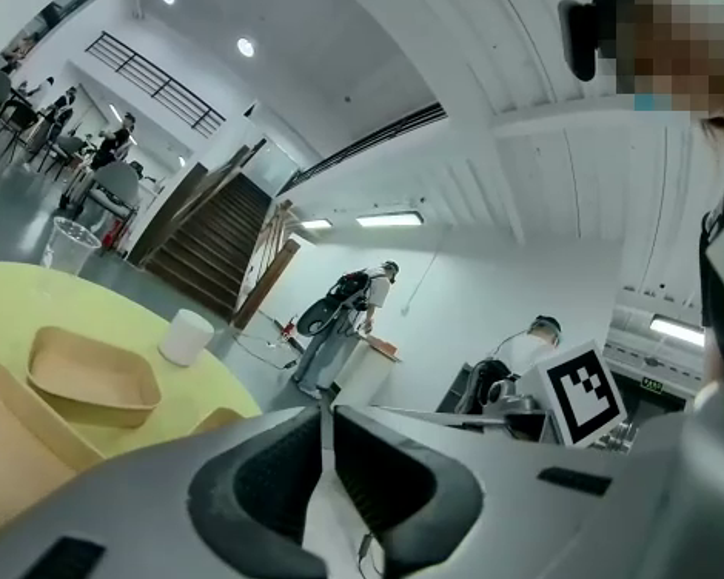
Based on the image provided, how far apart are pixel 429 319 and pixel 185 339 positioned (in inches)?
94.37

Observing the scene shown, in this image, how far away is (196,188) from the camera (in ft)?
6.477

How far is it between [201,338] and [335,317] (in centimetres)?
173.8

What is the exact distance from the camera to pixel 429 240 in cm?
311.6

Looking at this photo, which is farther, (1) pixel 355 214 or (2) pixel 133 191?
(1) pixel 355 214

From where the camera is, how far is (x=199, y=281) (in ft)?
7.991

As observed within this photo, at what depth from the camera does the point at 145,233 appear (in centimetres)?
169.1

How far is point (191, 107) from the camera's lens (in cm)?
414.3

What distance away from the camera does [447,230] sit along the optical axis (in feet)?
9.834

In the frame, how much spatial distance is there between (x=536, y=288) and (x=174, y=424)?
2.520 metres

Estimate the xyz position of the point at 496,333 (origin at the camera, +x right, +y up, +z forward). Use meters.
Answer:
(1.217, -0.384, 1.981)

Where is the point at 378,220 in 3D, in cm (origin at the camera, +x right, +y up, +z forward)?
(23.5, 94.6, 317.6)

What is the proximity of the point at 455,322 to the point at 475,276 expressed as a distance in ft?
1.809

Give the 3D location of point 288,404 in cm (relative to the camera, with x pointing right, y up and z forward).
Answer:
(-53.6, -88.0, 159.6)

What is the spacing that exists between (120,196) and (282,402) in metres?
2.105

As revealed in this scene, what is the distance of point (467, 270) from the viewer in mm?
2521

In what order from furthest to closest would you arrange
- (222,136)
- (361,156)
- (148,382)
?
(361,156) → (222,136) → (148,382)

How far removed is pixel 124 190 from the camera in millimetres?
1188

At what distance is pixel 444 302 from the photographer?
249.4cm

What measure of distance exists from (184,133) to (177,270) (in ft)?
15.971

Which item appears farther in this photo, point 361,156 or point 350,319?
point 361,156

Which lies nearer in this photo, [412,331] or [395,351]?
[395,351]

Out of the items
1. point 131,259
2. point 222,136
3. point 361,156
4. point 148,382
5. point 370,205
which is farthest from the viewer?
point 370,205
